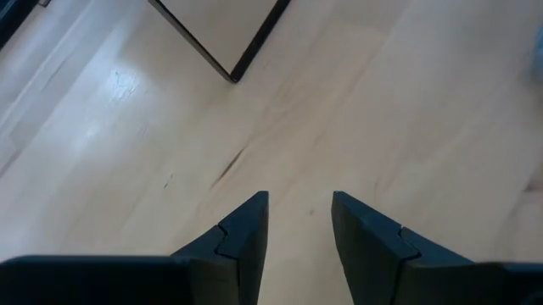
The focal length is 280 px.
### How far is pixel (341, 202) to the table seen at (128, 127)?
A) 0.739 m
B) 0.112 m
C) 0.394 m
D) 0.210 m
D)

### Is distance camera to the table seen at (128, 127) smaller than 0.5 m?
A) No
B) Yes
B)

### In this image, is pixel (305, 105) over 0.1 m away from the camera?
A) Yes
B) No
A)

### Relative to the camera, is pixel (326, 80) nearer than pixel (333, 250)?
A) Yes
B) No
B)

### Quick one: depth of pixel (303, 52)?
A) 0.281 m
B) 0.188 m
B)

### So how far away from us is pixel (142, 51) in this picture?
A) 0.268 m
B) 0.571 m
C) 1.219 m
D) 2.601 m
A)

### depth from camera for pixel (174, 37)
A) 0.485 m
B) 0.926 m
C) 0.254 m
C)

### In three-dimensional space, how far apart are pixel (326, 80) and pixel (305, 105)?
0.020 m

